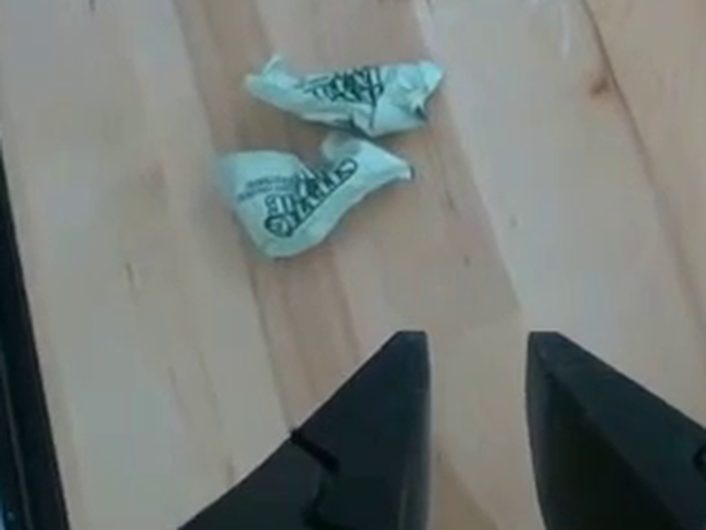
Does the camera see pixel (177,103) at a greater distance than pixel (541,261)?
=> yes
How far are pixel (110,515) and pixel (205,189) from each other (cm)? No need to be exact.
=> 10 centimetres
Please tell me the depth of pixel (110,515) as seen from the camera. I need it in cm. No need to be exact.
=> 24 centimetres
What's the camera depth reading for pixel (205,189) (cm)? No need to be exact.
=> 25 centimetres
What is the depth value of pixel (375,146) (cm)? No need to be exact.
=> 23 centimetres
